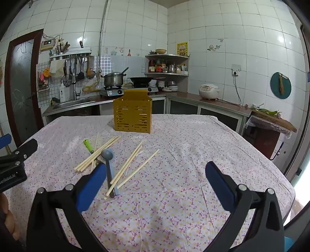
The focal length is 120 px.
Q1. depth of the blue-grey spoon at [107, 155]
(in metres) Answer in JSON.
A1. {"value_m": 0.316}

Q2. How far is the rice cooker at [208, 90] from me, looking through this camera? (in metres) Answer in JSON.
A2. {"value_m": 1.346}

Q3. Give me the range from the camera to the floral cloth at [184, 147]. (in metres) Answer in JSON.
A3. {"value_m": 0.392}

Q4. I'm wondering how far the rice cooker at [208, 90] is from the point at [93, 109]. (in metres) Answer in JSON.
A4. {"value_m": 1.383}

